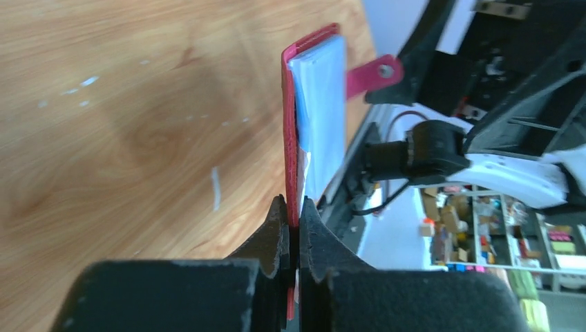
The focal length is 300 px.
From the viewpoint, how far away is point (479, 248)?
409.0cm

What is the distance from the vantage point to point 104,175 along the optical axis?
0.164m

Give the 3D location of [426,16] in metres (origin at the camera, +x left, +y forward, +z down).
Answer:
(-0.110, 0.254, -0.131)

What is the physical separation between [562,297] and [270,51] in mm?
4985

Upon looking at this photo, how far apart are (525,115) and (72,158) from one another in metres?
0.272

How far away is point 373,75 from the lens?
8.97 inches

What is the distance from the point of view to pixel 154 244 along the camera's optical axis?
0.185 m

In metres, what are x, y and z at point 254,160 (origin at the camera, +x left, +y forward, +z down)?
(0.040, 0.273, -0.007)

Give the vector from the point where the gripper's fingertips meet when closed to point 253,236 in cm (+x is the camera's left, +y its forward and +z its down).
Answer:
(1.3, -5.4, 0.4)

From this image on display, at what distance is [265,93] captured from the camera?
297mm

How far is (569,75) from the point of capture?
17.7 cm

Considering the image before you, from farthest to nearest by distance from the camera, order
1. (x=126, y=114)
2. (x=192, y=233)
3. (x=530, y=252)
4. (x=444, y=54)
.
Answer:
(x=530, y=252) > (x=444, y=54) > (x=192, y=233) > (x=126, y=114)

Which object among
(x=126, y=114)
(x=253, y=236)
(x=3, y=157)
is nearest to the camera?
(x=253, y=236)

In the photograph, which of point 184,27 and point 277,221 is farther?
point 184,27

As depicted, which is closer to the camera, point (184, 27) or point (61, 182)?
point (61, 182)

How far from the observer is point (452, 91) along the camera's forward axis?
25.9 centimetres

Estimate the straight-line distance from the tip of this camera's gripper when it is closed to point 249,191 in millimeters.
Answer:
121

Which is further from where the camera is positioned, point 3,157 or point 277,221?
point 3,157

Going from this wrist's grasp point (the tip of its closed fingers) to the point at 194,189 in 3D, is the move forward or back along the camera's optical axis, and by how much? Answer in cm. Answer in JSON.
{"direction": "forward", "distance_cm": 6.5}

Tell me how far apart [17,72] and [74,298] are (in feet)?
0.523

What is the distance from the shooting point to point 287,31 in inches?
13.52

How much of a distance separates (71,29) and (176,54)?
6.5 cm

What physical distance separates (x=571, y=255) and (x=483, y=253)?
36.34 inches

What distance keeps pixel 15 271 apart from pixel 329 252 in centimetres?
14.3

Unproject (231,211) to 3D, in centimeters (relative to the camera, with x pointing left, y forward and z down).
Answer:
(5.4, 24.3, 3.5)

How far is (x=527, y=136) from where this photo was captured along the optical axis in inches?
8.14

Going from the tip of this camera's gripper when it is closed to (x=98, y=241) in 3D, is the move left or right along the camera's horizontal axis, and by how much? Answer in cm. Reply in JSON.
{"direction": "left", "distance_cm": 10.6}
